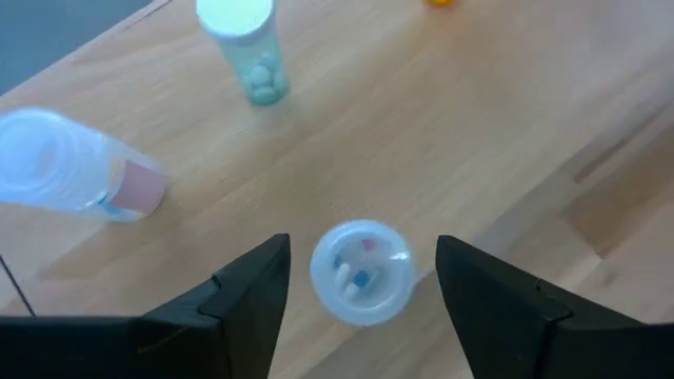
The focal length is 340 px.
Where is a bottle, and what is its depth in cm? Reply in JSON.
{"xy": [74, 172], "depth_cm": 10.9}
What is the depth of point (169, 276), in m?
0.153
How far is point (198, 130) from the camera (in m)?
0.165
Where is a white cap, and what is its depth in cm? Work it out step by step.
Pixel: (235, 20)
Edge pixels: (199, 20), (271, 20)
Size in the image = 271 − 199 = 72 px
Actual size ≈ 2.4 cm
Depth = focal length × actual size / size in the image = 340 × 2.4 / 72 = 11.3 cm
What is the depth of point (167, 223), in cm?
16.0
